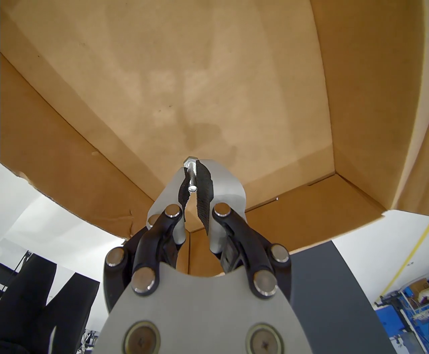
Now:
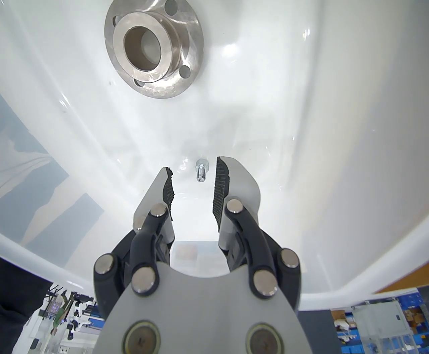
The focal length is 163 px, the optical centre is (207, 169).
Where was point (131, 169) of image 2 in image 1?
out of view
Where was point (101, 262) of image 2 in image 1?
on the gripper
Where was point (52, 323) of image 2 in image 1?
out of view
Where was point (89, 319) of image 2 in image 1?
out of view
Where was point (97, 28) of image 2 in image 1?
out of view
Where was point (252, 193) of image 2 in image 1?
moved
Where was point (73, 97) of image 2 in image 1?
out of view
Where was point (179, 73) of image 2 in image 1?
out of view
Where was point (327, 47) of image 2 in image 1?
out of view
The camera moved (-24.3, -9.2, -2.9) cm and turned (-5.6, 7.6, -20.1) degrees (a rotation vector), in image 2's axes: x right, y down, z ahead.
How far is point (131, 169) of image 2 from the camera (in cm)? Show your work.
Match in image 1: out of view, so can't triangulate
Depth by eye ≈ 16.6 cm
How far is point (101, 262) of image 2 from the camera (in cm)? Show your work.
Match in image 1: it moves with the camera, so can't triangulate
Depth by eye ≈ 6.7 cm
